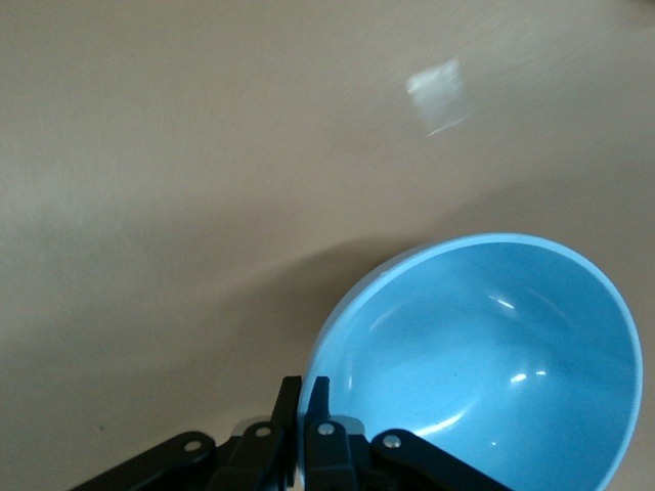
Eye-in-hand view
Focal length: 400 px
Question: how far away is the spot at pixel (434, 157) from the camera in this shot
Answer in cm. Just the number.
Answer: 20.1

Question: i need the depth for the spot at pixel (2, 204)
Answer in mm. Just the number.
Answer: 183

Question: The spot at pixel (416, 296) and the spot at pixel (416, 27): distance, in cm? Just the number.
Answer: 12.7

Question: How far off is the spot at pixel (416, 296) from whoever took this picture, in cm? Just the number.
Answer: 16.0

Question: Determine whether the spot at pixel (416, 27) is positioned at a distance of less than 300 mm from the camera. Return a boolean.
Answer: true

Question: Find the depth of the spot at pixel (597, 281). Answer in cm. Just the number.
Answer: 13.3

